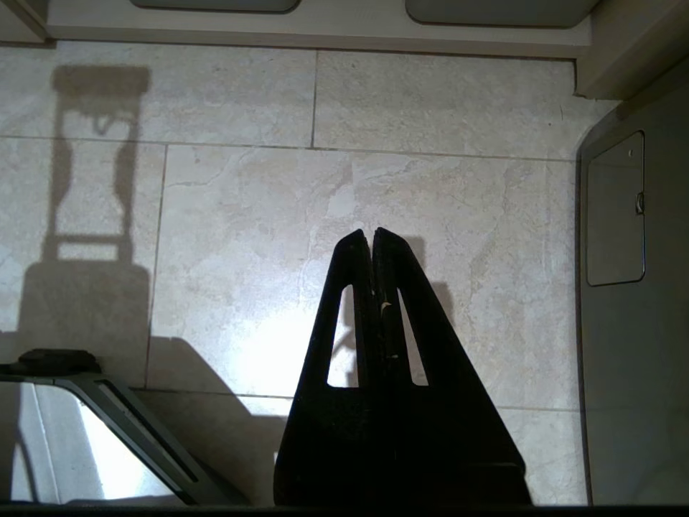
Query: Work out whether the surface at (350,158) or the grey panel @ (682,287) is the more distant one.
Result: the surface at (350,158)
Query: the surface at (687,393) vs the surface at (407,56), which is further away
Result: the surface at (407,56)
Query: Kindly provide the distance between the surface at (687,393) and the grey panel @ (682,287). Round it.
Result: 4in
